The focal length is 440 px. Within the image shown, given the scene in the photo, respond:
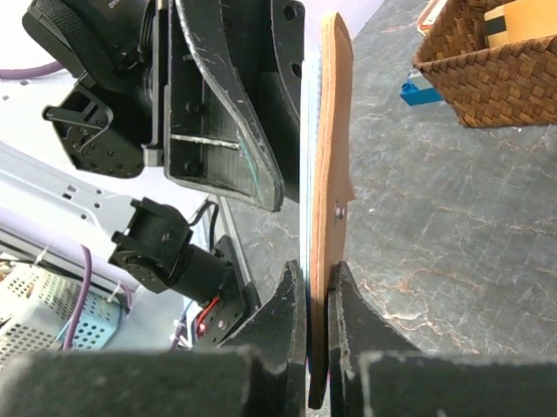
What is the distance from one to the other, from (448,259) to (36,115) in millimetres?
328

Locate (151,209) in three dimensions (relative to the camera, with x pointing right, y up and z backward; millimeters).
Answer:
(-144, -1, -515)

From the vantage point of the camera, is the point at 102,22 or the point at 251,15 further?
the point at 102,22

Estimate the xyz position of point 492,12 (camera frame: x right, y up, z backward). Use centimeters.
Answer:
(18.2, 16.7, -35.4)

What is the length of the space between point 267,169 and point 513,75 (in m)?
0.205

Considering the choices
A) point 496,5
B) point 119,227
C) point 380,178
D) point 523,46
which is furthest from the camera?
point 119,227

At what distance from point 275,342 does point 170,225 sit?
0.459 meters

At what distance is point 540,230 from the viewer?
262 millimetres

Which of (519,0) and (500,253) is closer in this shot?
(500,253)

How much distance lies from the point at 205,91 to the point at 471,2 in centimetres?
27.2

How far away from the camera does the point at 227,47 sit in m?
0.219

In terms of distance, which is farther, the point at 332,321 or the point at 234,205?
the point at 234,205

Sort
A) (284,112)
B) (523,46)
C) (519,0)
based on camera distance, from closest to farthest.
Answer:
(284,112) < (523,46) < (519,0)

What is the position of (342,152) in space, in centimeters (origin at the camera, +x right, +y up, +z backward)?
(1.7, 1.4, -11.2)

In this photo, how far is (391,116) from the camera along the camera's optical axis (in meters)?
0.484

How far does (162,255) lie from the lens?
50.2cm

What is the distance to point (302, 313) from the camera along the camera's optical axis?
96 millimetres

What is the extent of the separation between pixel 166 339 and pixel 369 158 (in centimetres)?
39.5

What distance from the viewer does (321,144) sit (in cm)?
10.7

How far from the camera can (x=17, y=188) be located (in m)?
0.455

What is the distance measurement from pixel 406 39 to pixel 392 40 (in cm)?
3.4

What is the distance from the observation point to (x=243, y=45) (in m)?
0.225

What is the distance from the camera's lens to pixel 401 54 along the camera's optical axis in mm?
549
